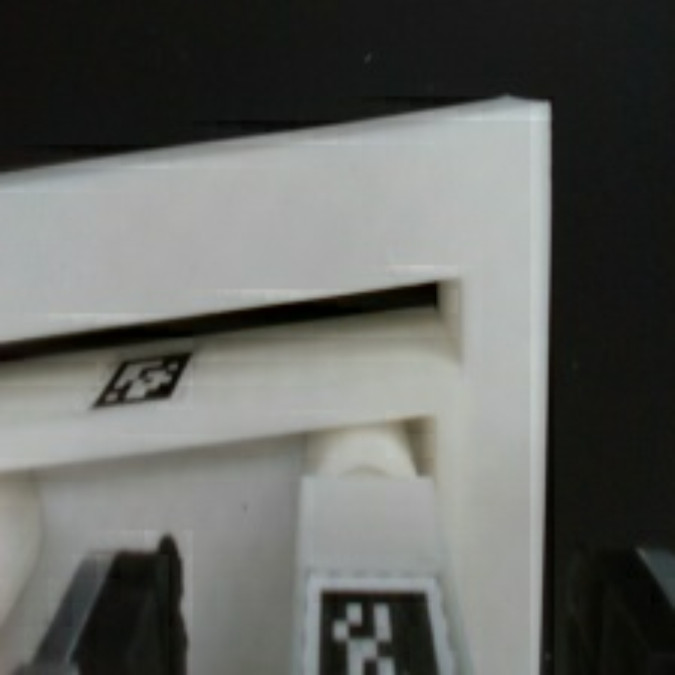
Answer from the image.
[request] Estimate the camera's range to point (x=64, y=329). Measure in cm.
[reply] 11.2
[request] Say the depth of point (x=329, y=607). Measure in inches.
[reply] 3.4
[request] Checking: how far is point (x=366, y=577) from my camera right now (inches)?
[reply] 3.6
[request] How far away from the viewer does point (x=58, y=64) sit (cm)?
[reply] 12.8
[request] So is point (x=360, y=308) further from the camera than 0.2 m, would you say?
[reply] no
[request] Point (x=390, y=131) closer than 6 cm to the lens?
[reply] no
